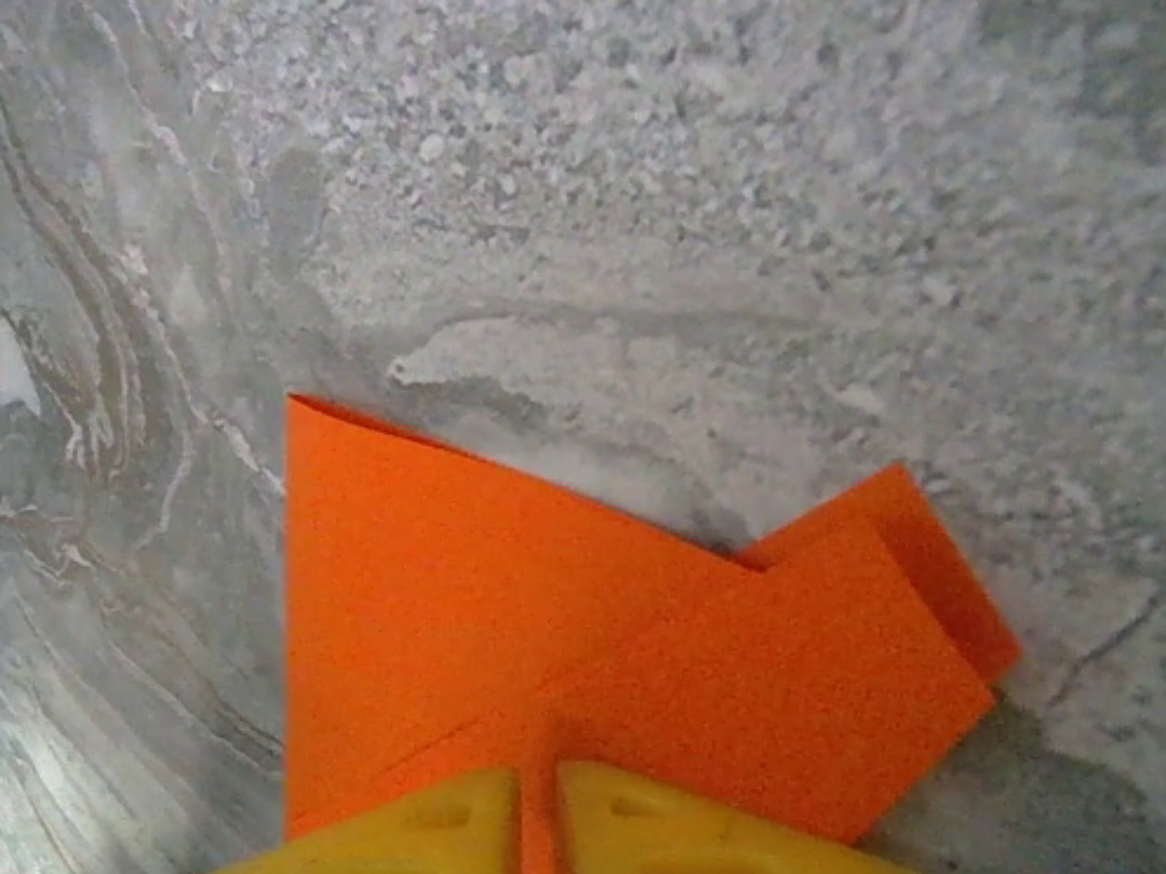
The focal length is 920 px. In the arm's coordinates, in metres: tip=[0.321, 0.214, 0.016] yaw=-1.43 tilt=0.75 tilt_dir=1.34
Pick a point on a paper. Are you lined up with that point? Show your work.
Paper: at (487, 600)
Spot straight below the gripper: (566, 793)
Offset right in the picture ≈ -0.008 m
Offset up in the picture ≈ 0.020 m
Picture right, in the arm's axes = (cos(yaw), sin(yaw)) = (cos(-1.43), sin(-1.43)) = (0.140, -0.990)
Picture up, in the arm's axes = (-sin(yaw), cos(yaw)) = (0.990, 0.140)
Move = offset right × picture right + offset up × picture up = -0.008 × (0.140, -0.990) + 0.020 × (0.990, 0.140) = (0.019, 0.011) m
Goal = tip + move = (0.321, 0.214) + (0.019, 0.011) = (0.340, 0.225) m
Length of the move = √(0.019² + 0.011²) = 0.022 m
Lined up (within 0.02 m)? 0.022 ≥ 0.02, so no
